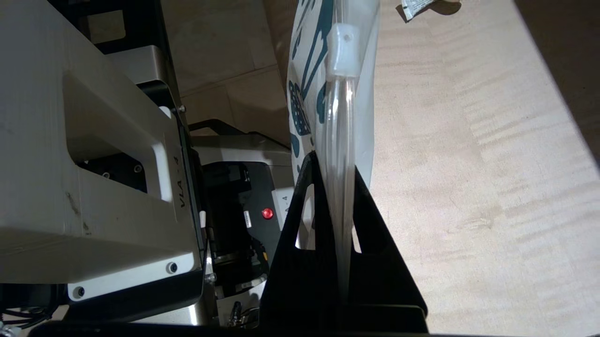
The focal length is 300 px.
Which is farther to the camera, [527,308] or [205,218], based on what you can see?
[205,218]

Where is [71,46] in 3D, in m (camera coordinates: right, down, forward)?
(-0.142, -0.074, 0.186)

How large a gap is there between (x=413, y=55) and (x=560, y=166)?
13.7cm

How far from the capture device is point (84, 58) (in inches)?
7.82

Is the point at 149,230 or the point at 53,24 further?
the point at 149,230

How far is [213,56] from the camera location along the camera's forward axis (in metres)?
1.112

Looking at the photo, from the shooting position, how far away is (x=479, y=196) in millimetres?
218

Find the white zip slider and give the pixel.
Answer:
(343,51)

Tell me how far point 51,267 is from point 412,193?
0.254 m

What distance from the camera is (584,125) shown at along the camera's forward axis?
0.227 meters

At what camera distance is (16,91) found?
0.135 m

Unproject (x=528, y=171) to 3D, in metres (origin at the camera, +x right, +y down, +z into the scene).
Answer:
(0.166, 0.003, 0.220)

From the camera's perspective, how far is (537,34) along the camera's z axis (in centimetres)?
24.8

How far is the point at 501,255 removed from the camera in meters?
0.206

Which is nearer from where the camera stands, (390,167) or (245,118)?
(390,167)

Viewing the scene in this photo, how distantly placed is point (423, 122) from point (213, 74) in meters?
0.998

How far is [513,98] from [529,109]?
0.047 feet

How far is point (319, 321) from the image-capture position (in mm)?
62
